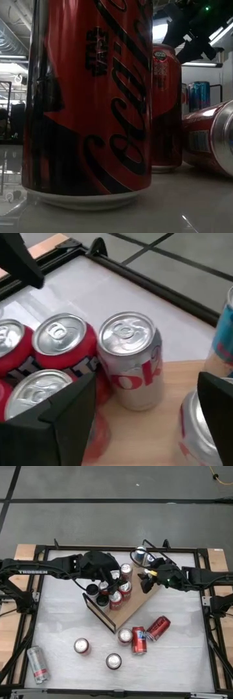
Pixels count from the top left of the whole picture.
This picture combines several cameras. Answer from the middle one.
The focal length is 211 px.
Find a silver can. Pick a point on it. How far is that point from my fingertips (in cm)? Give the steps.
Where the fingertips would meet: at (148, 384), depth ≈ 10.9 cm
Silver can: at (131, 365), depth ≈ 18.9 cm
Ahead = object depth − fingertip depth = 18.9 − 10.9 = 8.0 cm
Right of the fingertips ≈ -0.8 cm
Down from the fingertips ≈ -0.4 cm
Straight-line distance = √(ahead² + right² + down²) = √(8.0² + (-0.8)² + (-0.4)²) = 8.0 cm
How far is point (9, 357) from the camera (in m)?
0.203
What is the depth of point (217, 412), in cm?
8.7
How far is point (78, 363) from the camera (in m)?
0.202
